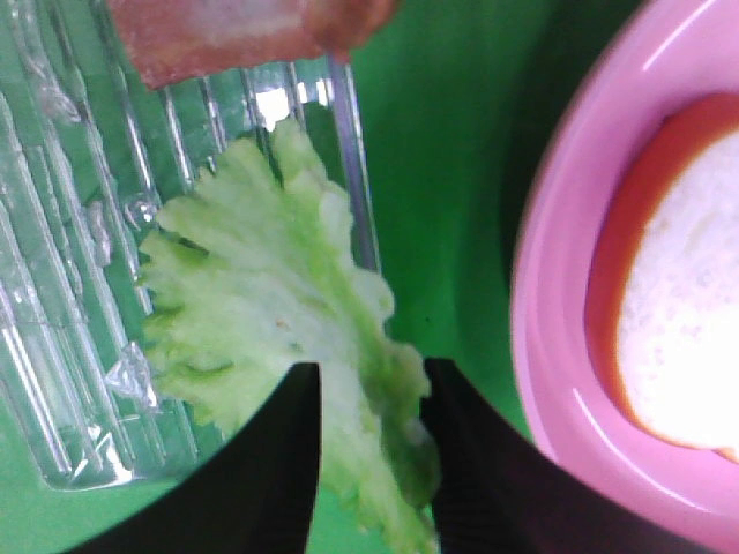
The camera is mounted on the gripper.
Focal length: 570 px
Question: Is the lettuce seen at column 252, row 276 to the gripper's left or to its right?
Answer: left

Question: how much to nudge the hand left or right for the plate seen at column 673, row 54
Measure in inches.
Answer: right: 2.8 inches

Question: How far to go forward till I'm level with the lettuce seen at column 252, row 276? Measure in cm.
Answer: roughly 3.7 centimetres

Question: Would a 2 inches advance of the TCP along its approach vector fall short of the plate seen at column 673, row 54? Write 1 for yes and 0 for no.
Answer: 0

